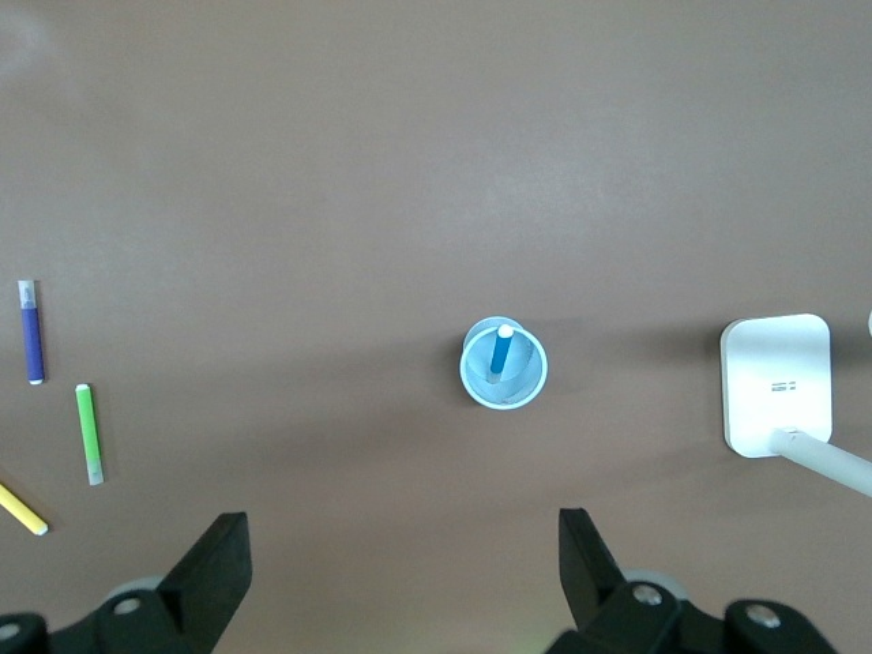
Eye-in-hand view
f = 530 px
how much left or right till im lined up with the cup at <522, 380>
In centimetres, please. 10.8 cm right or so.
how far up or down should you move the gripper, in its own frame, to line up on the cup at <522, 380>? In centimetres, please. Go 4.8 cm down.
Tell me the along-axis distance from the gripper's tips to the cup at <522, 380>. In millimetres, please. That'd be 424 mm.
